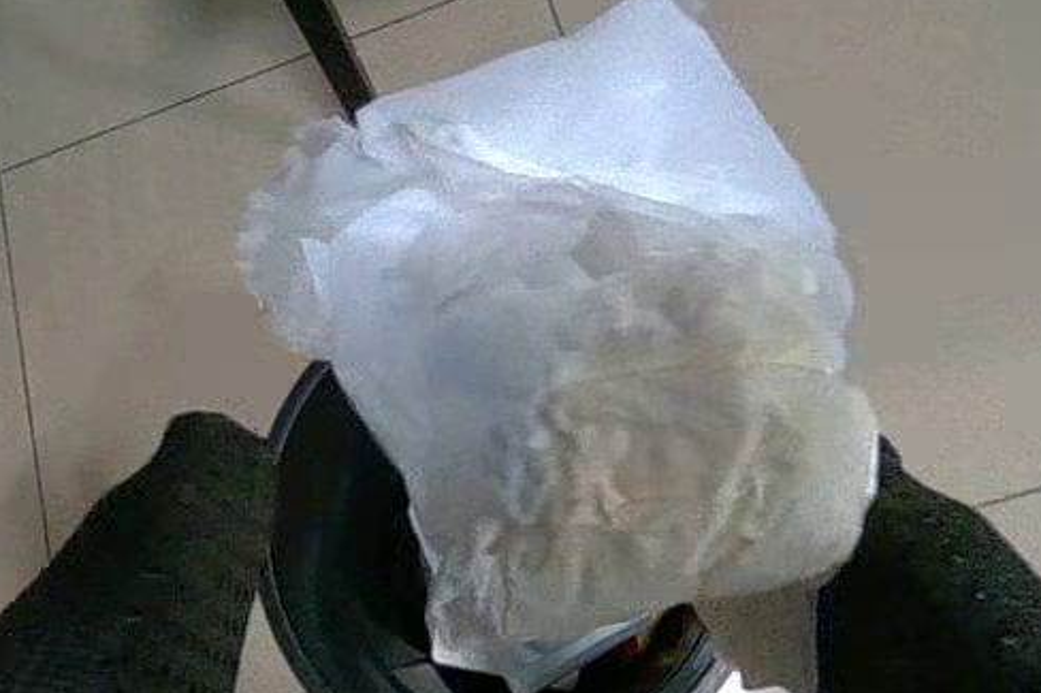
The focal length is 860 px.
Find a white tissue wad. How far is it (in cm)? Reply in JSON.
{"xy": [559, 267], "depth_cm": 7.7}
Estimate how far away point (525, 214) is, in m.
0.087
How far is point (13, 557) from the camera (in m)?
0.721
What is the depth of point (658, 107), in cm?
10.8
